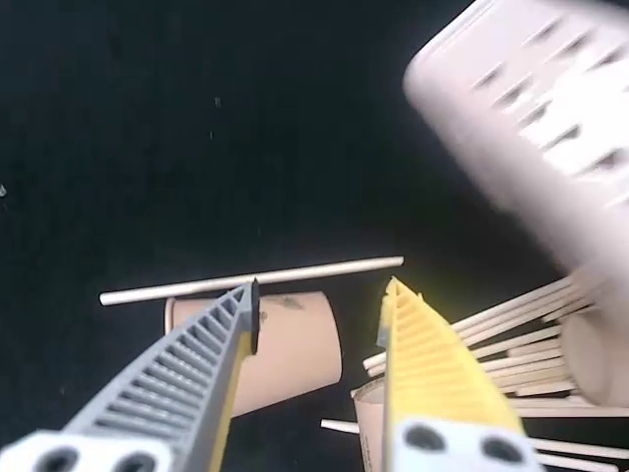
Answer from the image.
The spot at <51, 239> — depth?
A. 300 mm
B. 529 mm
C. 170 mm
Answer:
A
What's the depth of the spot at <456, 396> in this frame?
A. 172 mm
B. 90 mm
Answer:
B
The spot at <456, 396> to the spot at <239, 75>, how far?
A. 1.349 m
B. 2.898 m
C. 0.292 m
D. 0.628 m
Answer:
C
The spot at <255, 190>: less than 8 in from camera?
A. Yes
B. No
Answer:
B
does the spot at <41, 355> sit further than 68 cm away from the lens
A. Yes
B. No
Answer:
B
